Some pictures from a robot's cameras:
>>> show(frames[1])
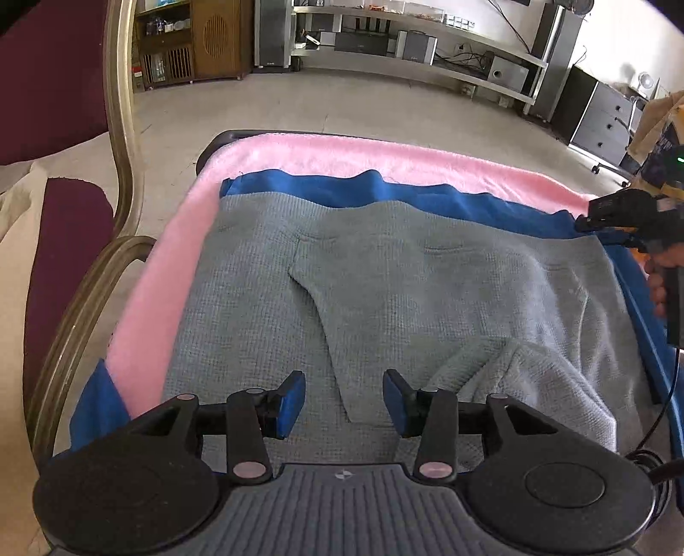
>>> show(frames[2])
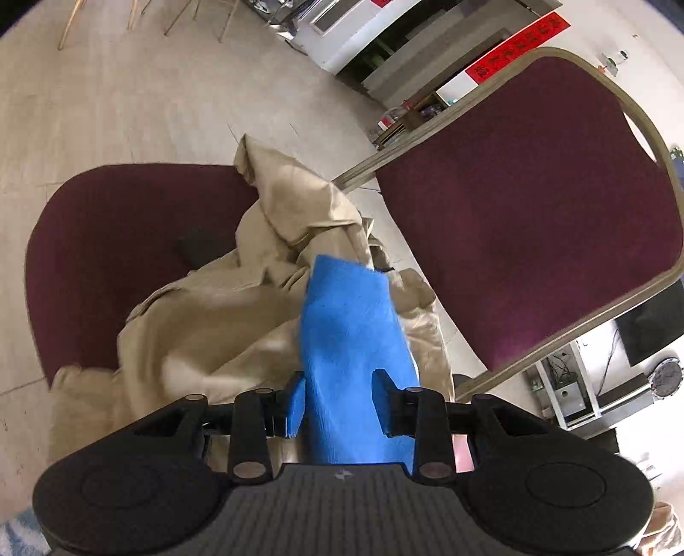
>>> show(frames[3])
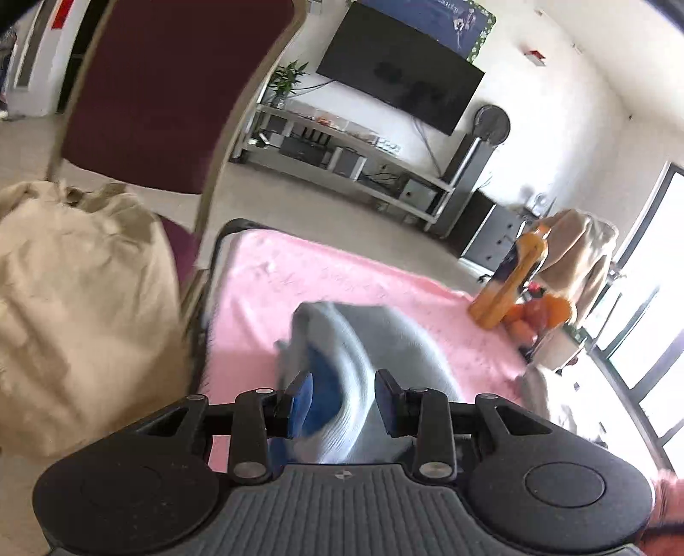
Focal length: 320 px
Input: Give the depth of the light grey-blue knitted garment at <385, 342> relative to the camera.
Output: 11.7 in
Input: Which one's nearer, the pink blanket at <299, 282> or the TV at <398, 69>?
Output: the pink blanket
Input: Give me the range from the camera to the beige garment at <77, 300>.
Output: 8.2 in
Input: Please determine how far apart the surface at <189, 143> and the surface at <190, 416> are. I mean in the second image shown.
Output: 41.9 in
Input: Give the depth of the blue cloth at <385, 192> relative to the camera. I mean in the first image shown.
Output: 11.8 in
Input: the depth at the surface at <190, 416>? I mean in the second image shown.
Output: 3.1 in
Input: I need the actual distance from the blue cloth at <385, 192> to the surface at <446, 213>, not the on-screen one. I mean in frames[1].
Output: 2.5 in
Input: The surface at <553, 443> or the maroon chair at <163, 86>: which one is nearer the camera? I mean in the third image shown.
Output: the surface at <553, 443>
